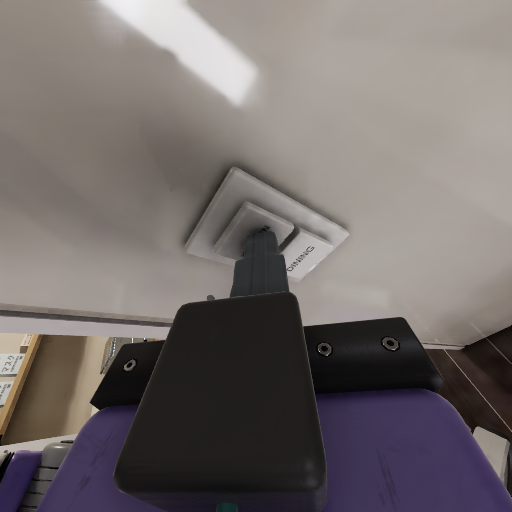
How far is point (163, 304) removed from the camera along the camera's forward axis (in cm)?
20.7

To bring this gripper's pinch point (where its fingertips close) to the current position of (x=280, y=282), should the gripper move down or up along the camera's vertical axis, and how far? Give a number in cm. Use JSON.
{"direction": "down", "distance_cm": 1.7}

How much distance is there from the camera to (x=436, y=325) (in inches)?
21.31

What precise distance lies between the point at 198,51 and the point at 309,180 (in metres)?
0.091

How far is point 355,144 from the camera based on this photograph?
0.467ft

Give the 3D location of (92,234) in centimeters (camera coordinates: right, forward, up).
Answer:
(-10.1, 13.9, 1.3)

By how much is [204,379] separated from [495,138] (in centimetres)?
25.4

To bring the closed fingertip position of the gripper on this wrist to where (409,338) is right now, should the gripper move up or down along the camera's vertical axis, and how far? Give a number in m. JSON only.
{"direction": "down", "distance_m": 0.028}

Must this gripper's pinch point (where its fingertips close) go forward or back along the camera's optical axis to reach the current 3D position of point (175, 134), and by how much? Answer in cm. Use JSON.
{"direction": "back", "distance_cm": 4.6}

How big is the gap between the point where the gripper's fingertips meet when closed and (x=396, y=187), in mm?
119

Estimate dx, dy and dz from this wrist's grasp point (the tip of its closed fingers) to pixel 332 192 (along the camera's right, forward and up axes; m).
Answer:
(0.051, 0.007, 0.042)

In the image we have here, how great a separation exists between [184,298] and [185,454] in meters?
0.185

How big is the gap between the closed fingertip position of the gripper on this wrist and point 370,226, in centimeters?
11.2

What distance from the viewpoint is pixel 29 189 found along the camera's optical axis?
0.113 metres

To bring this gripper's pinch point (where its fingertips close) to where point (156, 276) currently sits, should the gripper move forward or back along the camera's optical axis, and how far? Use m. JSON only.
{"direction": "forward", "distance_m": 0.021}

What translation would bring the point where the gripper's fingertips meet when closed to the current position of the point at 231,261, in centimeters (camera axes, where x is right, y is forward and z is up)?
(-2.5, 1.9, -0.9)

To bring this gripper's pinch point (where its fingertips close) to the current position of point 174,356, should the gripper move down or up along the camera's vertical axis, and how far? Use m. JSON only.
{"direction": "down", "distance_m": 0.025}

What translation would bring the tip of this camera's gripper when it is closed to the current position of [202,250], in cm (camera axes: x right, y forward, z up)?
(-4.3, 0.3, -0.1)

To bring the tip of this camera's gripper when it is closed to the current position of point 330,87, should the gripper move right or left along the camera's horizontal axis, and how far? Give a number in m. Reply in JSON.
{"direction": "right", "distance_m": 0.033}

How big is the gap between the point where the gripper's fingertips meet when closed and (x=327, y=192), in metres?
0.063
